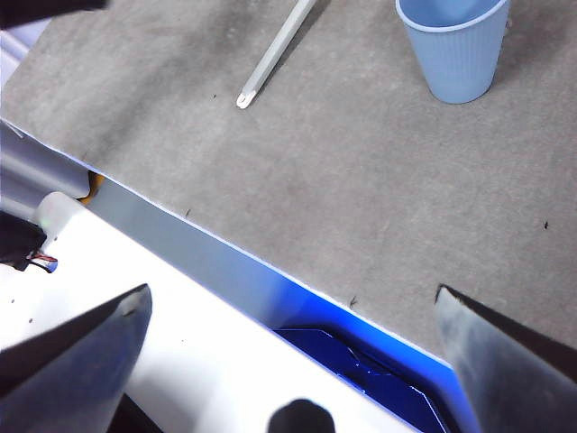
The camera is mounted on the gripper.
Camera distance of point 147,188? Roughly is fine. Spell it out. Answer: Five hundred two millimetres.
Work out how far point 315,385 is from the camera's viewpoint. Roughly is fine. Spell it out. Answer: Three hundred thirty-five millimetres.
Looking at this photo, what's the depth of point 375,228? Roughly is fine. Spell it out. Answer: Three hundred sixty-seven millimetres.
Point 500,187 is how far from the camera? Roughly is fine. Spell it out. Answer: Three hundred thirty-six millimetres.
Which object, point 377,72 or point 405,317, has more distance to the camera? Answer: Point 377,72.
